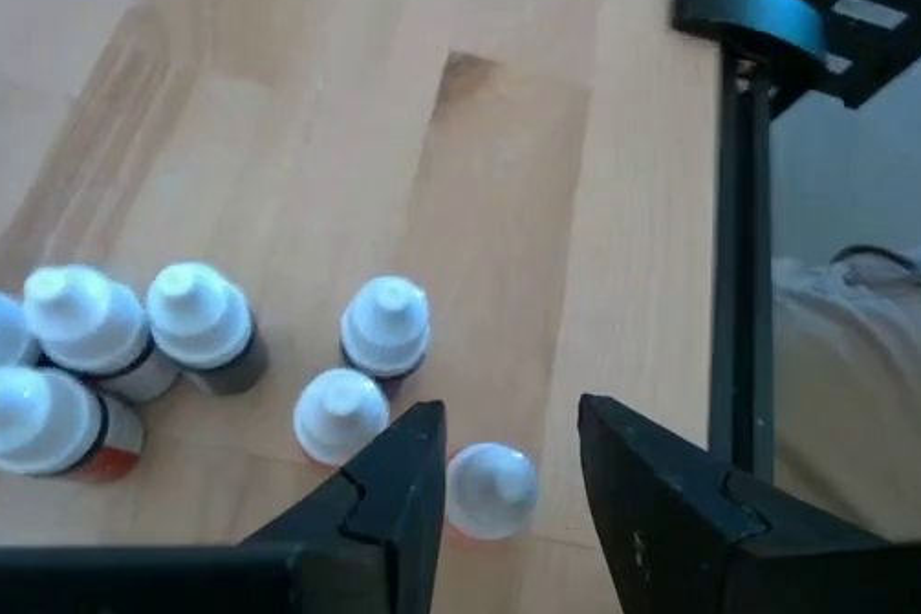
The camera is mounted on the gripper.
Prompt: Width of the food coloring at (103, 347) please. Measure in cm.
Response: 1.8 centimetres

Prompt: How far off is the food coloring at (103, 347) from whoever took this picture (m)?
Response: 0.106 metres

